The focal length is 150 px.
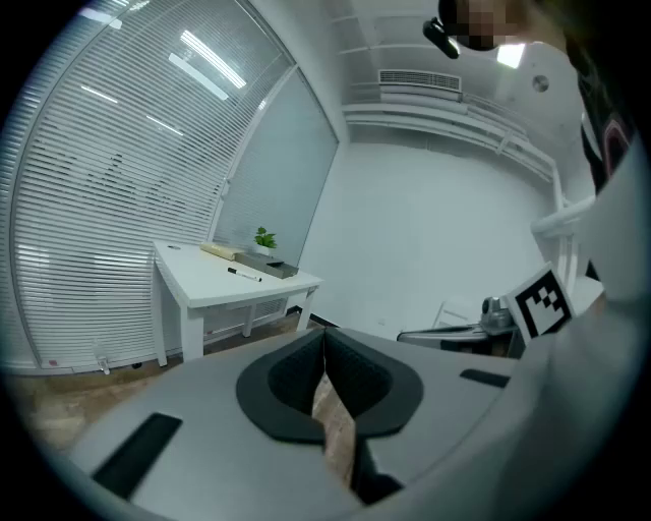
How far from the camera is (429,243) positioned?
1.49 m

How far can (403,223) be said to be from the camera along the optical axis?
1.58m

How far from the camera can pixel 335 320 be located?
1721 mm

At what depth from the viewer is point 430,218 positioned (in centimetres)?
149.4

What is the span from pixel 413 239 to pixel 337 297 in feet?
3.53

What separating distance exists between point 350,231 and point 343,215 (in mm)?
218

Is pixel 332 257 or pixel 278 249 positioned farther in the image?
pixel 332 257

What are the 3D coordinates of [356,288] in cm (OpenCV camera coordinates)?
(35.2, 33.2, 167.8)

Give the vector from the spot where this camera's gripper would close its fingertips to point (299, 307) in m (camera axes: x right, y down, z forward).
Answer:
(-0.349, 0.602, 1.870)

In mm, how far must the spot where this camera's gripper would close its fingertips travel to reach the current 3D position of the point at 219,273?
547

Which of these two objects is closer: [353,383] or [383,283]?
[353,383]

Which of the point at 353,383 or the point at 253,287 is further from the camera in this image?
the point at 253,287

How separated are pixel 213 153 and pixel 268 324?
1576 mm

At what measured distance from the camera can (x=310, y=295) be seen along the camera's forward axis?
3.247 feet

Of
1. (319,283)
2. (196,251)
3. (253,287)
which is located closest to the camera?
(253,287)

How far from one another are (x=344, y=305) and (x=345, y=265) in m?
0.47

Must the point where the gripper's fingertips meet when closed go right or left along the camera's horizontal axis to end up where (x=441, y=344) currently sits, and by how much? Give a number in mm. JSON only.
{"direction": "right", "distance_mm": 112}

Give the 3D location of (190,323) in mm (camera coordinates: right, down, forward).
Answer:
(-333, 159, 292)

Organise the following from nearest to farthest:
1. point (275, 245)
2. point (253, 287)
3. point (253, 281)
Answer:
point (253, 287) < point (253, 281) < point (275, 245)

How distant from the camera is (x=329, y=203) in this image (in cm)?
180.1

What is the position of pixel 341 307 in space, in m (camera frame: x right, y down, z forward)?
(0.186, 0.565, 1.713)

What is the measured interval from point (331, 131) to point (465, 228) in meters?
1.92

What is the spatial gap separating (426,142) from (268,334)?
9.870ft

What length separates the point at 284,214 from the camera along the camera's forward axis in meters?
1.35

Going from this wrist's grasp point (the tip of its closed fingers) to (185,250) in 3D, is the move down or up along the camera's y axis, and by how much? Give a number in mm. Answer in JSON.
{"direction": "up", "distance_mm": 92}

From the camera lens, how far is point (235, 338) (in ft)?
3.65

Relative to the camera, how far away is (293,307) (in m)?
1.98
